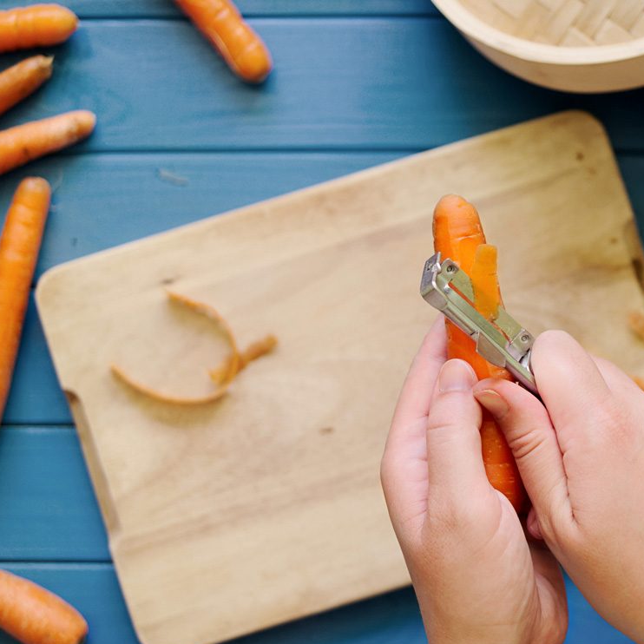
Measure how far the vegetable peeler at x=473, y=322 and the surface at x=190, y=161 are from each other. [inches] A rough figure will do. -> 12
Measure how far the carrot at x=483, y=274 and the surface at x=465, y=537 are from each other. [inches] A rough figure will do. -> 5
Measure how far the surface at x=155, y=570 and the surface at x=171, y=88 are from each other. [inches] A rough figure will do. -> 12
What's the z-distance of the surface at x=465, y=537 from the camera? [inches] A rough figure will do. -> 19
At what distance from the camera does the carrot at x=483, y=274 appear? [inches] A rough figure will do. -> 20
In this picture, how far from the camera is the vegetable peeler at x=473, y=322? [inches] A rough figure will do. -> 19
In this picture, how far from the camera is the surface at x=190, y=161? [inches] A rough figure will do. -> 28
